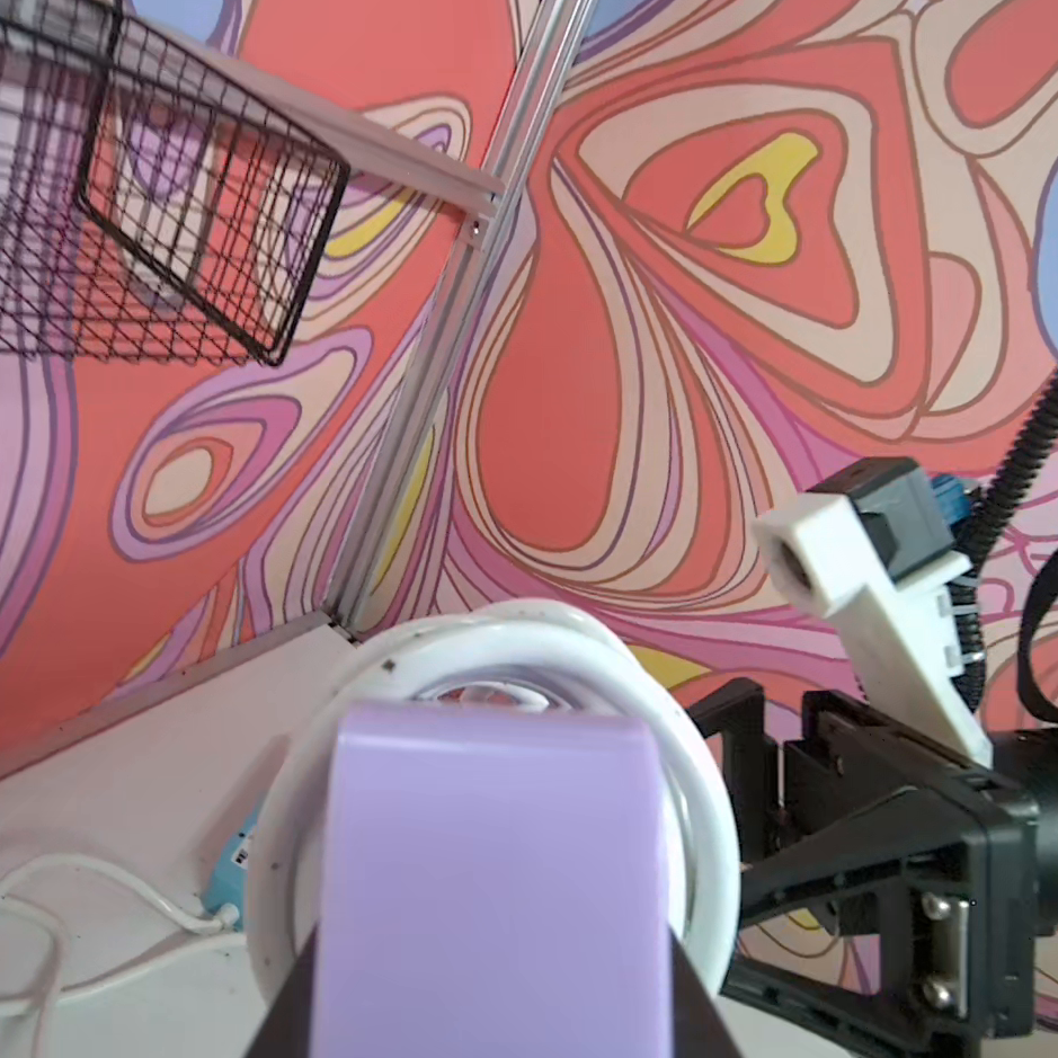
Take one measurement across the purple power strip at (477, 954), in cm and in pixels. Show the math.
Physical span ≈ 3.4 cm
Opposite edges: (317, 954), (669, 954)
Span in pixels = 669 - 317 = 352 px
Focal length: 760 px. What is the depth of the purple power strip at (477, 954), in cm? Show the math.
Depth = focal length × physical span / span in pixels = 760 × 3.4 / 352 = 7.3 cm
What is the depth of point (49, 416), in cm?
47.2
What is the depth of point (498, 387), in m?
0.76
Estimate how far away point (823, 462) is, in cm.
62.0
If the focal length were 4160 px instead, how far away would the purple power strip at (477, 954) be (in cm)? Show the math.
Depth = focal length × physical span / span in pixels = 4160 × 3.4 / 352 = 40.2 cm
